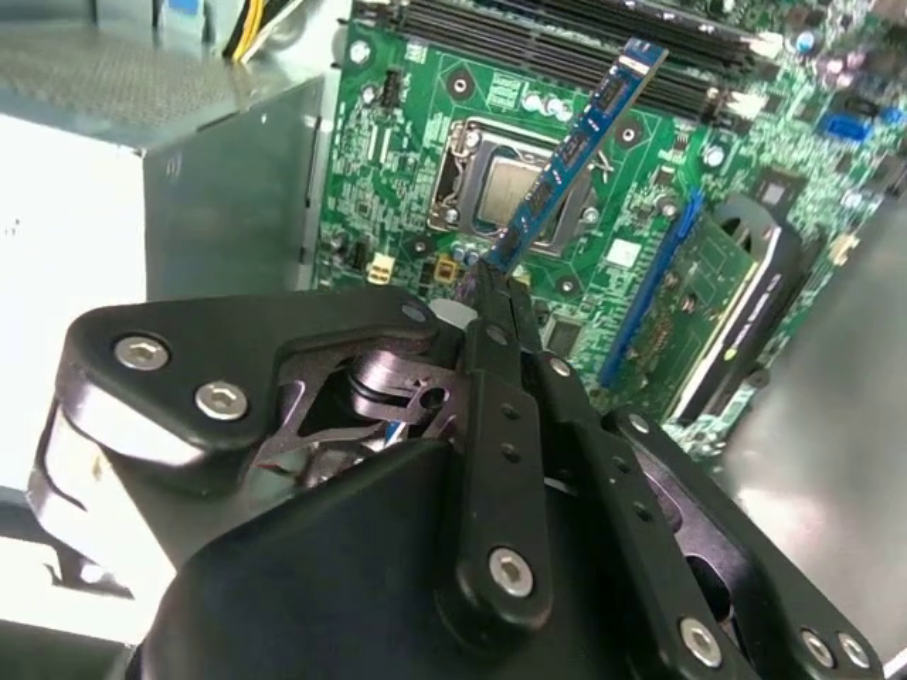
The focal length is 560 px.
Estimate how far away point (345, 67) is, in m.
0.236
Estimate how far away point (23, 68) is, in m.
0.146
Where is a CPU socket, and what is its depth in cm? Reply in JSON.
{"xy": [492, 162], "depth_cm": 24.7}
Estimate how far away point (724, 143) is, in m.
0.242
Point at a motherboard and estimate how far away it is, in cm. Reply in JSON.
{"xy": [690, 247], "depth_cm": 24.0}
